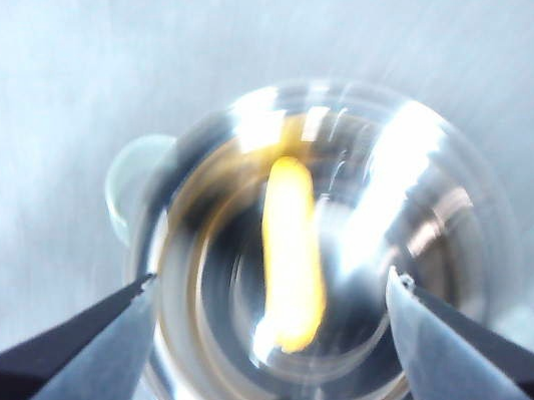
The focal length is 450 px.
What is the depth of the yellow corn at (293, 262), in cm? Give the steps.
Physical span ≈ 14.4 cm
Edges: (289, 353), (298, 161)
Span in the image = √((298 - 289)² + (353 - 161)²) = 192 px
Distance = focal length × physical span / span in the image = 450 × 14.4 / 192 = 33.8 cm
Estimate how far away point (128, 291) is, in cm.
11.3
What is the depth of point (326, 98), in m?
0.313
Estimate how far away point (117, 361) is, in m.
0.098
